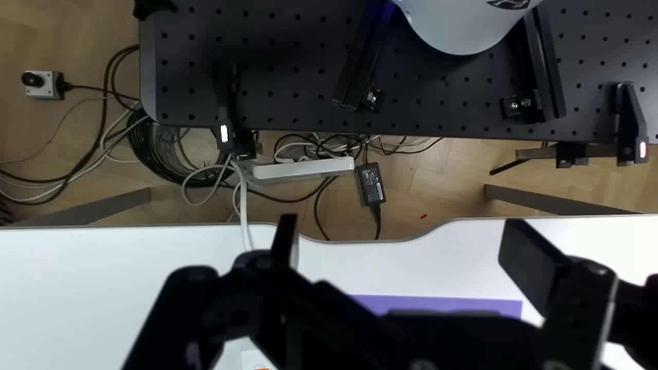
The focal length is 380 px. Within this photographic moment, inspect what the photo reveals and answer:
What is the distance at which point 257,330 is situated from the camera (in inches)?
4.57

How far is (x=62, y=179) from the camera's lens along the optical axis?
1.130 m

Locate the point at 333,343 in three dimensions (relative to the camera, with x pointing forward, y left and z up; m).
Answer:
(0.081, -0.001, -0.033)

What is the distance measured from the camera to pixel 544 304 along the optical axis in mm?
128

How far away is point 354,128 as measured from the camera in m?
0.462

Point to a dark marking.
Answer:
[509,4]

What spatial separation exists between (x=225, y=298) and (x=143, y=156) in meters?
1.163

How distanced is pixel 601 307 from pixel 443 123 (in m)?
0.401

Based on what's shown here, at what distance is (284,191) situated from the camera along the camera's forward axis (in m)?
1.208

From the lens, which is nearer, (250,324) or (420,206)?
(250,324)

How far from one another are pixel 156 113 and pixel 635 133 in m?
0.566

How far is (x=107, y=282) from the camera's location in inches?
19.57

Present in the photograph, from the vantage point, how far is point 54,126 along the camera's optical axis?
1.115 m

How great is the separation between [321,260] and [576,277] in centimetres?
42.5

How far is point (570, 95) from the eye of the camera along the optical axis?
46.9 centimetres

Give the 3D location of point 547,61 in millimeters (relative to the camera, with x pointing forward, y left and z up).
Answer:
(439, -252, 146)

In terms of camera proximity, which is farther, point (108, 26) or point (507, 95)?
point (108, 26)

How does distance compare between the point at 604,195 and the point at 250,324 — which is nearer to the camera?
the point at 250,324
